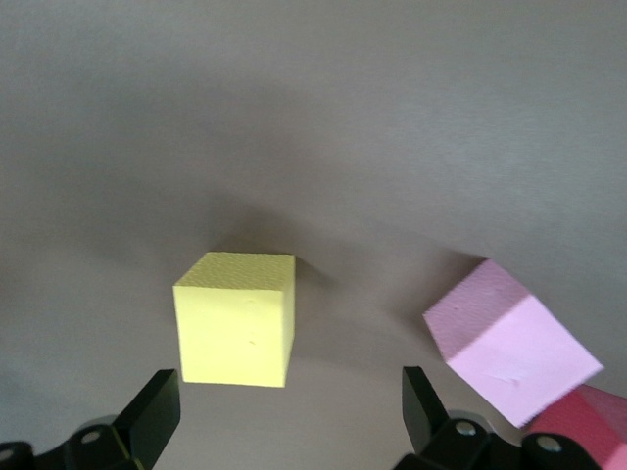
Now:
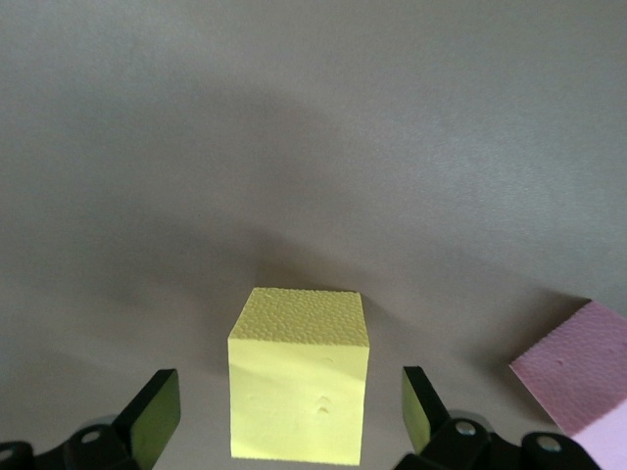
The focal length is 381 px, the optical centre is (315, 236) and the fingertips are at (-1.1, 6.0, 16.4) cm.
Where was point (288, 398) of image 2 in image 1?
[223, 333]
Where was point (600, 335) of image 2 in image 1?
[486, 285]
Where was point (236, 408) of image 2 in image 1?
[184, 342]
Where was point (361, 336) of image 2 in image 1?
[280, 284]
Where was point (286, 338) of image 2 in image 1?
[219, 285]
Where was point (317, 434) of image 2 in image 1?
[248, 362]
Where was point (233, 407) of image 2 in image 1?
[182, 341]
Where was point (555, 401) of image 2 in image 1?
[446, 338]
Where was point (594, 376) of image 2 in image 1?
[473, 316]
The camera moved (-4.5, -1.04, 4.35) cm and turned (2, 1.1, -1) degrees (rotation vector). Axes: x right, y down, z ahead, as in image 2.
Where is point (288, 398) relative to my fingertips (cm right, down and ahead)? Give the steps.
Same point in image 1: (223, 333)
Lens distortion: small
Without the rotation = (223, 333) rotated by (-2, -1.1, 1) degrees = (212, 346)
Parallax in x = 212 - 288 = -76 px
Pixels from centre = 212 - 315 = -103 px
Depth = (focal length · move right - pixels from centre · move ahead) / parallax = (381 · (-4.5) - (-103) · 4.35) / (-76) = (-1714.5 - (-448.05)) / (-76) = -1266.45 / (-76) = 16.7 cm
Right of the camera = (x - centre x) · depth / focal length = (288 - 315) · 16.7 / 381 = -1.2 cm
Down from the camera = (y - centre y) · depth / focal length = (398 - 236) · 16.7 / 381 = 7.1 cm
Offset = (right, down, depth) - fingertips = (-1.2, 7.1, 16.7) - (-1.1, 6.0, 16.4) = (-0.1, 1.1, 0.3) cm
If I closed now, would that point be between the fingertips? maybe
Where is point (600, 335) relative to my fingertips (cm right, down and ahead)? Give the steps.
Same point in image 1: (486, 285)
Lens distortion: small
Without the rotation = (486, 285) rotated by (-2, -1.1, 1) degrees = (477, 301)
Parallax in x = 477 - 600 = -123 px
Pixels from centre = 477 - 315 = 162 px
Depth = (focal length · move right - pixels from centre · move ahead) / parallax = (381 · (-4.5) - 162 · 4.35) / (-123) = (-1714.5 - 704.7) / (-123) = -2419.2 / (-123) = 19.7 cm
Right of the camera ≈ 14.9 cm
Down from the camera ≈ 5.2 cm
Offset = (right, down, depth) - fingertips = (14.9, 5.2, 19.7) - (-1.1, 6.0, 16.4) = (16.0, -0.8, 3.3) cm
If I closed now, would that point be between the fingertips? no
